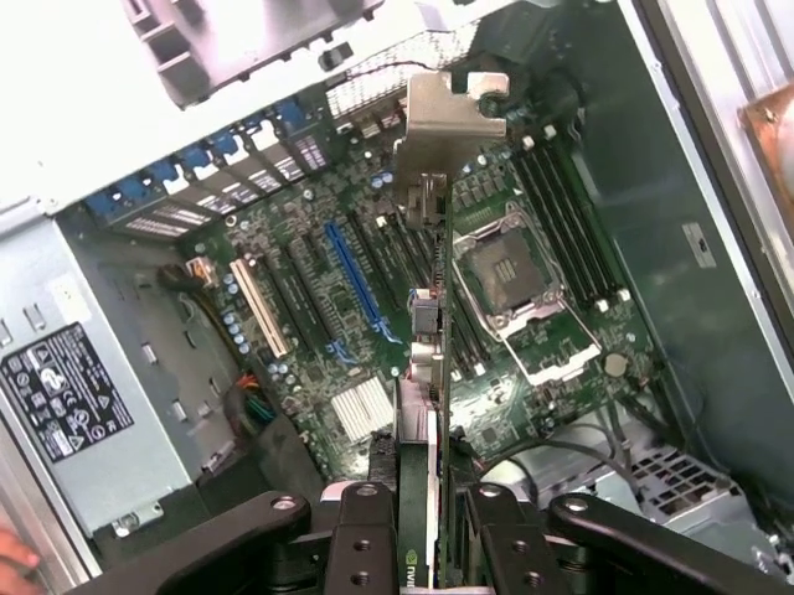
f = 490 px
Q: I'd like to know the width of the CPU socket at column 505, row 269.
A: approximately 79 millimeters
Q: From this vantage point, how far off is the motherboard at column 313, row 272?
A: approximately 408 millimeters
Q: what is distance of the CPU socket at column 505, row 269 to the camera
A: approximately 410 millimeters
